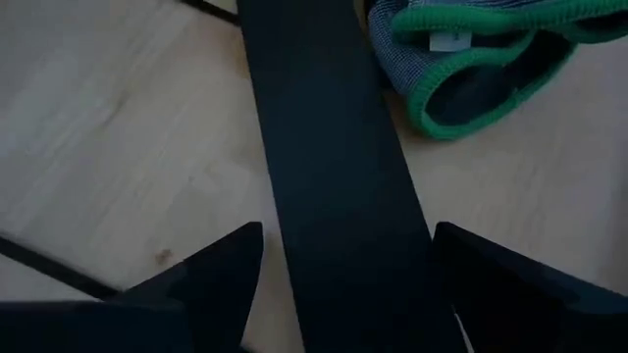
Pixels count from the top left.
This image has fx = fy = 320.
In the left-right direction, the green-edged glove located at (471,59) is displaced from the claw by 4.3 centimeters to the right.
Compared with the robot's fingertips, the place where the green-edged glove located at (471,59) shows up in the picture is higher.
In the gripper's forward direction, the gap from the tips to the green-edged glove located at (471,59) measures 2.1 centimeters.
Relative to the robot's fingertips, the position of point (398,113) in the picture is higher.
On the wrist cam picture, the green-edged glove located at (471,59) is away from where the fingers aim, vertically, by 5.5 centimeters up.
